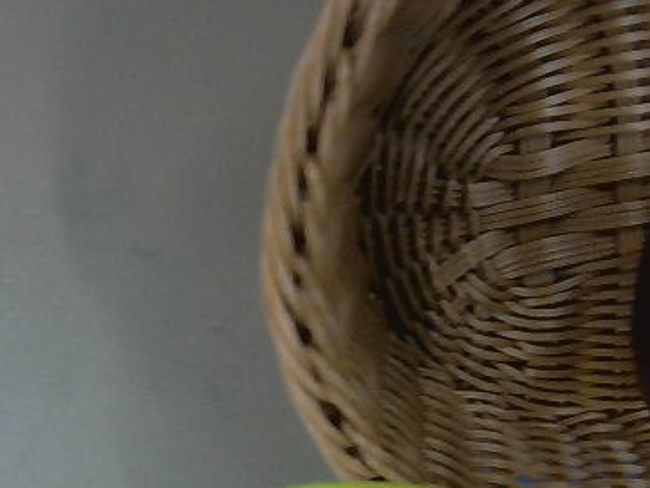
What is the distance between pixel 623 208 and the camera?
0.977ft

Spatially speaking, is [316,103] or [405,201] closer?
[316,103]

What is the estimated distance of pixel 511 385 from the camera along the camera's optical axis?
29.7 cm

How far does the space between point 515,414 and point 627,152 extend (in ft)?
0.315

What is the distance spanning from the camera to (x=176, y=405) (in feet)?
0.971

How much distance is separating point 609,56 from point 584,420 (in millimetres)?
123

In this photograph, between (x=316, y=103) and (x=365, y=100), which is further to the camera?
(x=365, y=100)

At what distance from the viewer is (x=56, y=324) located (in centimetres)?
28.6

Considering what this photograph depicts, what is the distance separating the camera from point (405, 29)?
25.4 centimetres

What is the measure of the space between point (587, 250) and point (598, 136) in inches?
1.50

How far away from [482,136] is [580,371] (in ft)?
0.293

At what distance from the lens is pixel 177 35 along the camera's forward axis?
279 millimetres

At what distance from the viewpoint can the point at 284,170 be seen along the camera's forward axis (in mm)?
219

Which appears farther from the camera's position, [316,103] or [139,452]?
[139,452]

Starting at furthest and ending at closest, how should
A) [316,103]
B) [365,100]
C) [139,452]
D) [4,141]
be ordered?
1. [139,452]
2. [4,141]
3. [365,100]
4. [316,103]

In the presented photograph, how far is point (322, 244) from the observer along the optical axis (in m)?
0.225

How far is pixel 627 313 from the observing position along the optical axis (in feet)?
0.994

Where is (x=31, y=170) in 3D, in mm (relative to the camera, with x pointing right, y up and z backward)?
(-98, 25, -277)

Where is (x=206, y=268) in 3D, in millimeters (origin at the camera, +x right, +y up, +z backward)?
(-41, -8, -291)

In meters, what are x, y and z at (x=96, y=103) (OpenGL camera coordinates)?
(-0.076, 0.046, -0.277)

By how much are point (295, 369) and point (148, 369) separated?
0.282 ft

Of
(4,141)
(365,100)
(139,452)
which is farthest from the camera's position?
(139,452)

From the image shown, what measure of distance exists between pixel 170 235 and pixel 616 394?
16.6cm
